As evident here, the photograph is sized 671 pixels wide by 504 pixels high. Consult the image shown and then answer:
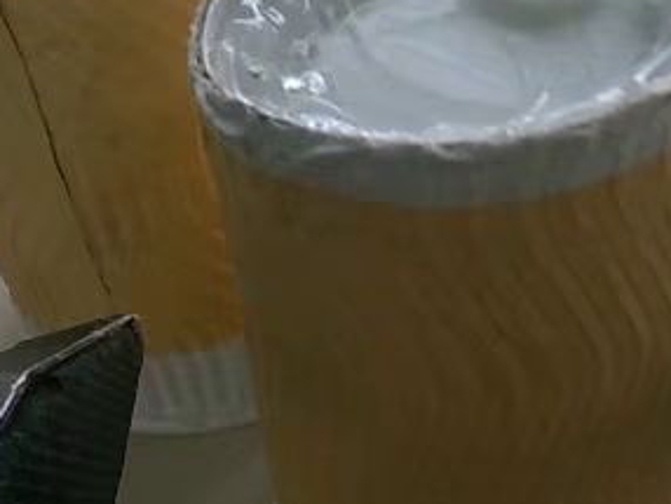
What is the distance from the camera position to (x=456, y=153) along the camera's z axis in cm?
7.4

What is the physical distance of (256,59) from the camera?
0.09 metres

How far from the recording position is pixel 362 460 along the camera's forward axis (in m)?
0.10

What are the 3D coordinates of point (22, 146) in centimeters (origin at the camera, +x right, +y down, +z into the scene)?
(-4.3, -1.5, 13.2)

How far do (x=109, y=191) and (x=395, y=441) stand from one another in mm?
62

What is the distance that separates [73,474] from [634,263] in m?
0.05

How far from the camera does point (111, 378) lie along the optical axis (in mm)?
96

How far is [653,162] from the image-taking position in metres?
0.08

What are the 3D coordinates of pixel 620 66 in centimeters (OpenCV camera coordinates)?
(2.5, -1.6, 8.0)

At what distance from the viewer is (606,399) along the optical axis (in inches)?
3.47

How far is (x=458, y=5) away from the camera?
9.2 cm

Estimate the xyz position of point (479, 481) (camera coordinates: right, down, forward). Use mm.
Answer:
(14, 23, 94)

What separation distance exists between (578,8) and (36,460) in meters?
0.06

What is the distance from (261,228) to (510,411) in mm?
29

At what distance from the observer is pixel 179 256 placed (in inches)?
5.59

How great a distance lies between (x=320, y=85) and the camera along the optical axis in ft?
0.28

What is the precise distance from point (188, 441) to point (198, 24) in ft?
0.28
